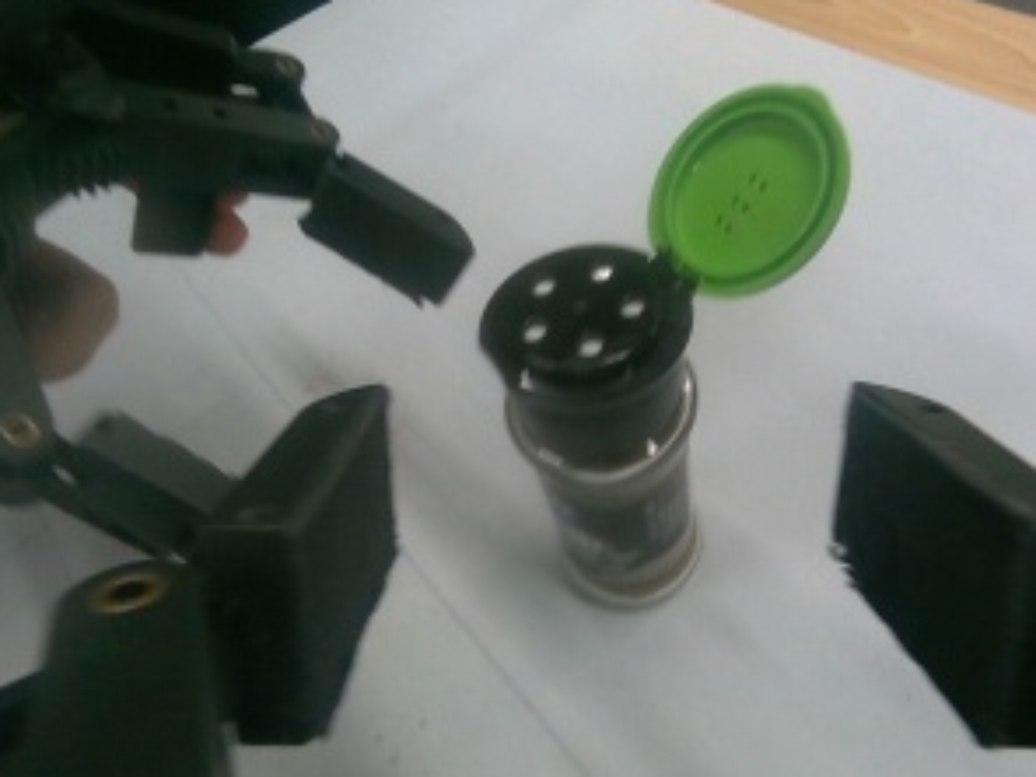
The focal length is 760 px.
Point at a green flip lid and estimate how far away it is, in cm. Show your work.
Location: (750, 190)
Edge pixels: (680, 261), (831, 110)
Apparent span = sqrt((831 - 680)^2 + (261 - 110)^2) = 214 px
True span: about 3.7 cm
Distance = focal length * true span / apparent span = 760 * 3.7 / 214 = 13.1 cm
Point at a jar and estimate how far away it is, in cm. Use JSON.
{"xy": [603, 449], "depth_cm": 15.0}
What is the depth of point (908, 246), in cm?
27.8
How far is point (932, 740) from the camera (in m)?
0.186
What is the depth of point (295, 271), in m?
0.327
